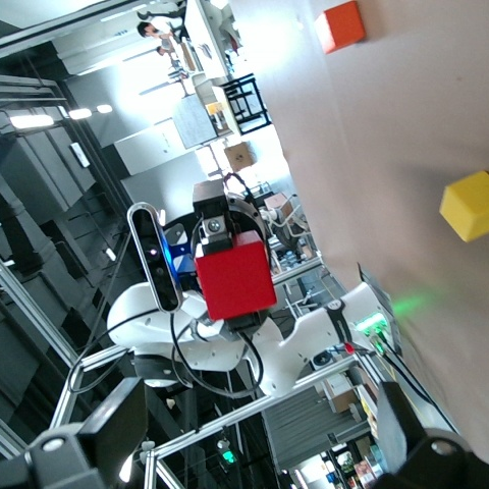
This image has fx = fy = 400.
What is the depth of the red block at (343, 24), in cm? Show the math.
Actual size ~ 6.8 cm
Opposite edges: (317, 35), (361, 18)
Apparent size = sqrt((361 - 317)**2 + (35 - 18)**2) = 47 px
Depth = focal length * actual size / apparent size = 400 * 6.8 / 47 = 57.9 cm
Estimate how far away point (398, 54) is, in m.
0.50
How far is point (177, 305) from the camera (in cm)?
45.7
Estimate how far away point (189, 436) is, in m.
1.79
